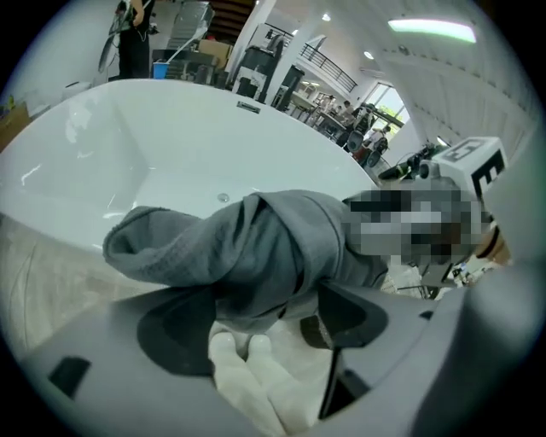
[request] Between the surface at (206,171) and the surface at (188,148), what's closest to the camera?
[reply] the surface at (188,148)
[request] Between the surface at (290,112) and the surface at (291,183), what's closest to the camera?
[reply] the surface at (291,183)
[request] Between the surface at (323,166) and the surface at (345,112), what's closest to the camera?
[reply] the surface at (323,166)
[request] Find the distance between the surface at (183,174) and the camera. In inches, please. Roughly is fine.
[reply] roughly 23 in
[request] What's the as-the-crow-flies distance from the surface at (290,112) to the surface at (345,112), in inches? Roughly is fine.
[reply] roughly 96 in
